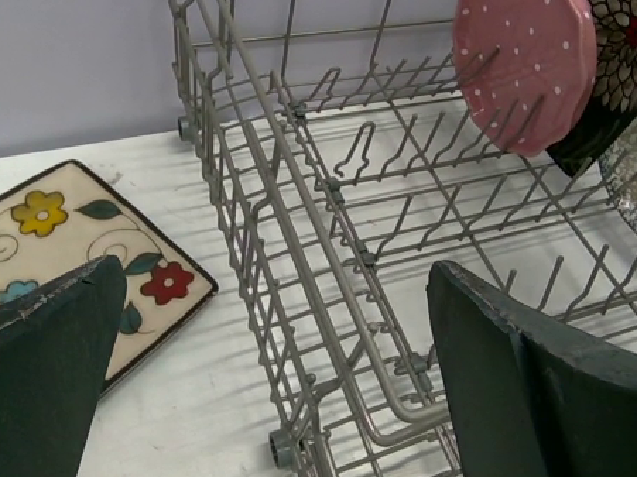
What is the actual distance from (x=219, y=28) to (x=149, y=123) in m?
0.139

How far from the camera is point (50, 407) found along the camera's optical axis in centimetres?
10.6

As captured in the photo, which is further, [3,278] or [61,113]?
[61,113]

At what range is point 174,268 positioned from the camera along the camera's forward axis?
0.479 m

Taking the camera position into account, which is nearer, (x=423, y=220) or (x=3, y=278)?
(x=3, y=278)

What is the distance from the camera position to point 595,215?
0.583 m

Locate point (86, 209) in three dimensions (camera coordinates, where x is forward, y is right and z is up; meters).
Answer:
(0.504, -0.215, 0.027)

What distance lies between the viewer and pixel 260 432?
42.9cm

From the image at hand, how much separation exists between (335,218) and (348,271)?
0.054 meters

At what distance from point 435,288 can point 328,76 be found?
0.520 meters

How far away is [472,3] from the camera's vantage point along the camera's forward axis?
566mm

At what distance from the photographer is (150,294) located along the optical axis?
0.468 metres

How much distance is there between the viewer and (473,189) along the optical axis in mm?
582

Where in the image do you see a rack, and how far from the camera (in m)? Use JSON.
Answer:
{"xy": [276, 188], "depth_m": 0.314}

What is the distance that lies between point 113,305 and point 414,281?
15.85 inches

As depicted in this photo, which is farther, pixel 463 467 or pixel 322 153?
pixel 322 153

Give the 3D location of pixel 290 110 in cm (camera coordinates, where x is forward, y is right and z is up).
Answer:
(58.2, -3.0, 13.6)

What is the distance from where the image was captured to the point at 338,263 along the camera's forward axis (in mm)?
252
